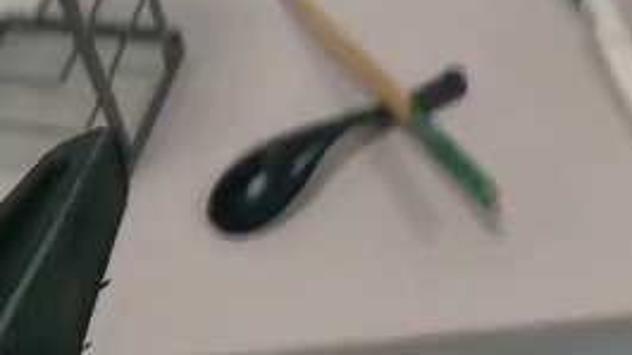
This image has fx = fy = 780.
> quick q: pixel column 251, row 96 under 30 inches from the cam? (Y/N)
Y
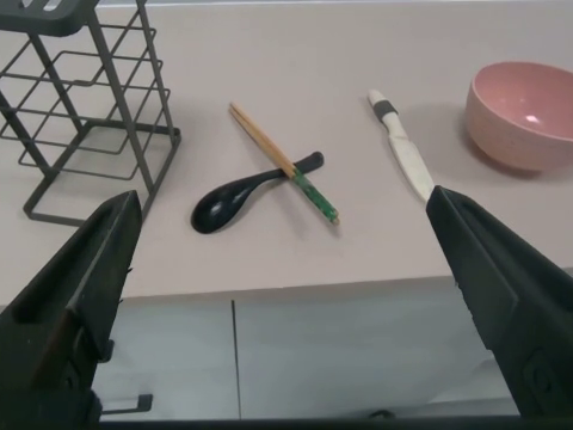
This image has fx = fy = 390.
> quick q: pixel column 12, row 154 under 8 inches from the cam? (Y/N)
N
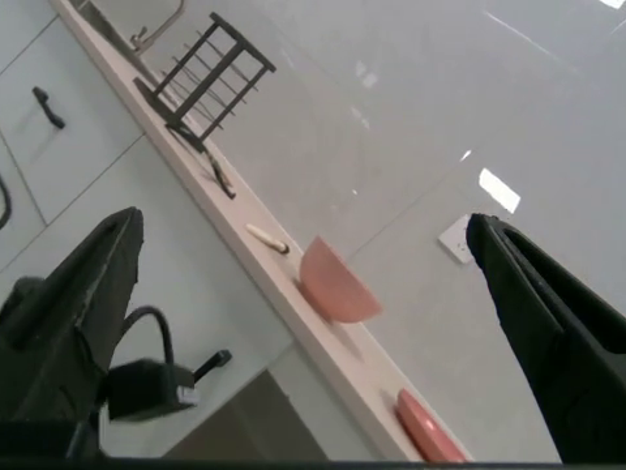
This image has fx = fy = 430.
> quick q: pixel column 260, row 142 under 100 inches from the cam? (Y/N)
Y
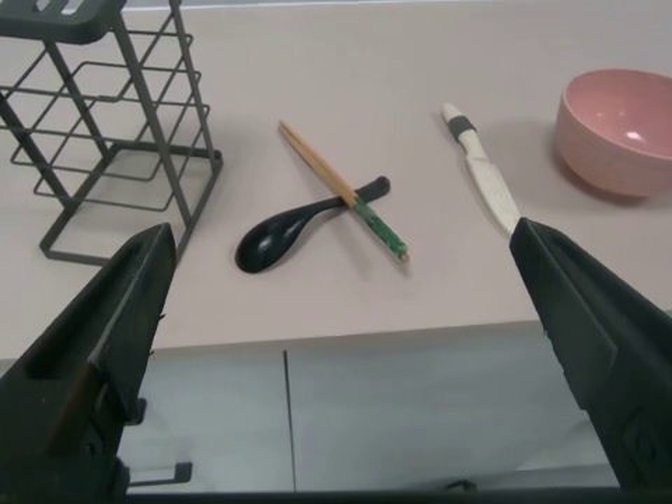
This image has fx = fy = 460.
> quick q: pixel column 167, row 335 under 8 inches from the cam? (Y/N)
N
